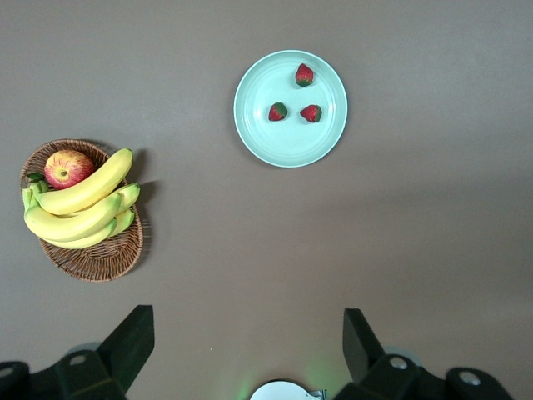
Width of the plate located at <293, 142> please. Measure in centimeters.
20.0 cm
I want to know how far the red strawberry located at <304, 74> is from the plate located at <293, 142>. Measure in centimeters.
11.6 cm
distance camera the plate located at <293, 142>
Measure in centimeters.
59.1 cm
